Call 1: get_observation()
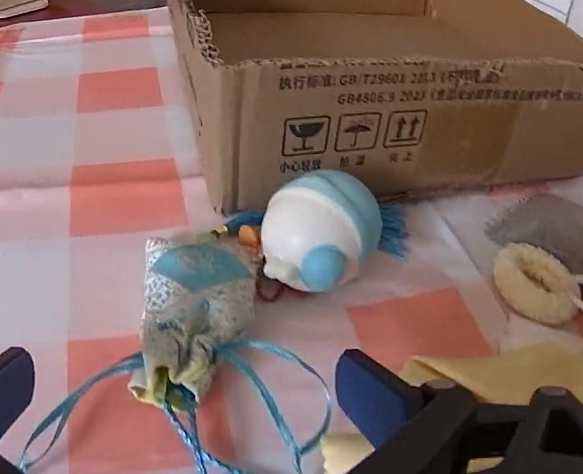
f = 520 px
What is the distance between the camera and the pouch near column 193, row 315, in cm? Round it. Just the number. 17
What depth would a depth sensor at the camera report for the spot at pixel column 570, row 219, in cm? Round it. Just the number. 25
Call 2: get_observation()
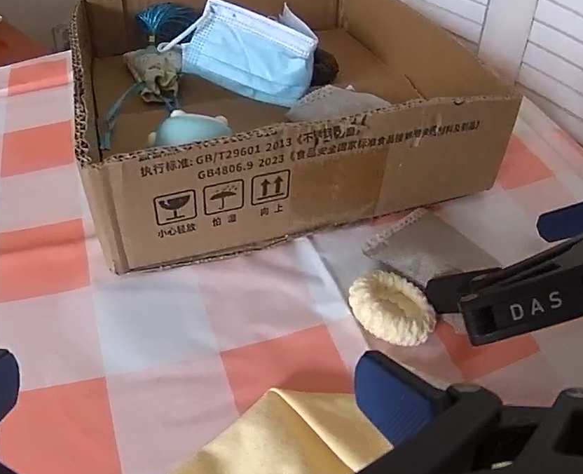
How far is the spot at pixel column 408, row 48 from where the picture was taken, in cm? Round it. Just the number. 39
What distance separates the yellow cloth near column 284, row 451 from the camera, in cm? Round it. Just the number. 20
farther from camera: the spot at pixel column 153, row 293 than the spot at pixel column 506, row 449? yes
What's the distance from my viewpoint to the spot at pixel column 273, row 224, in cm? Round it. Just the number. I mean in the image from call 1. 20
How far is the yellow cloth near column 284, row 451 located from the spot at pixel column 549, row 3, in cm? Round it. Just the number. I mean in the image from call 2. 47
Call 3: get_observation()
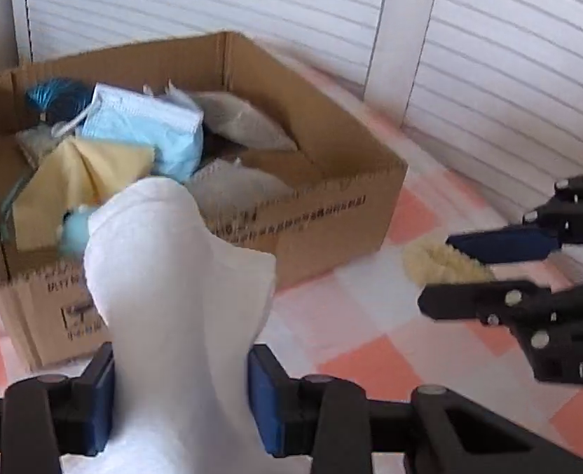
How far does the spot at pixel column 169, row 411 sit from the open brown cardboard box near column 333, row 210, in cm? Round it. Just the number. 20
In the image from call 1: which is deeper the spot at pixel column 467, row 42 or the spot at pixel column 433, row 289 spot at pixel column 467, row 42
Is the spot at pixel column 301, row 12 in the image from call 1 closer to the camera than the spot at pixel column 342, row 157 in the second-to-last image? no
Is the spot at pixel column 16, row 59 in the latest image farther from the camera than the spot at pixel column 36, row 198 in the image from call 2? yes
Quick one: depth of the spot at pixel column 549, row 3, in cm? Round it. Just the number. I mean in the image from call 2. 43
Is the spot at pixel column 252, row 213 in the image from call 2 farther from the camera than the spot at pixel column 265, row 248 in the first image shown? yes
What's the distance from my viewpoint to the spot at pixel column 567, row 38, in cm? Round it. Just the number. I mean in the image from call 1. 30
